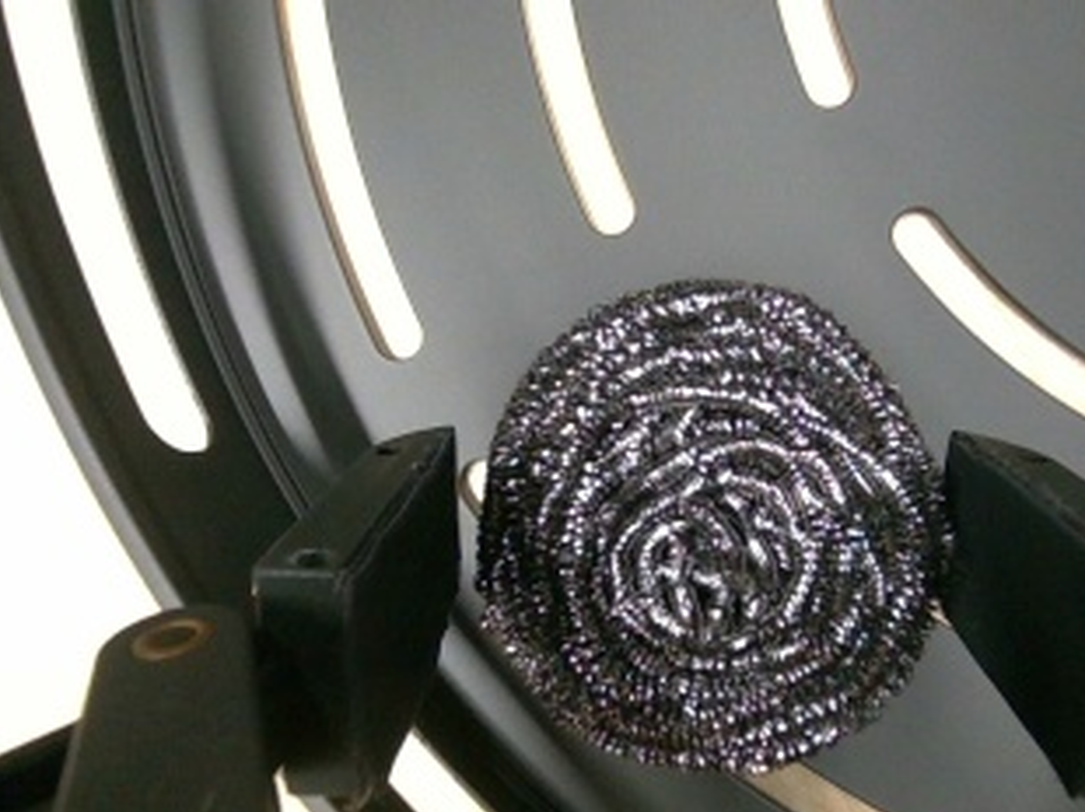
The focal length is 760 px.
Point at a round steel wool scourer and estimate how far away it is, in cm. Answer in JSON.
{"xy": [719, 537], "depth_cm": 7.2}
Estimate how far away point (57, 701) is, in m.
0.134
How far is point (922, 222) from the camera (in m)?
0.121
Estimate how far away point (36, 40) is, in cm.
12.8
